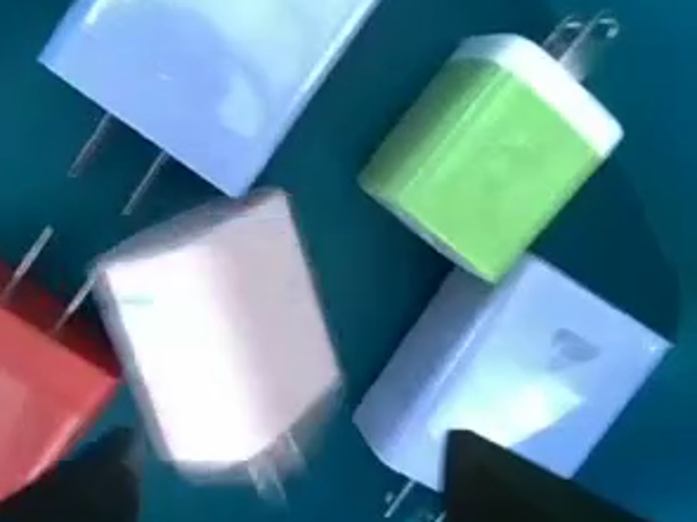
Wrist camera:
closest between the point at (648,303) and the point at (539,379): The point at (539,379).
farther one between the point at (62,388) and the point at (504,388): The point at (504,388).
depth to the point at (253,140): 14 centimeters.
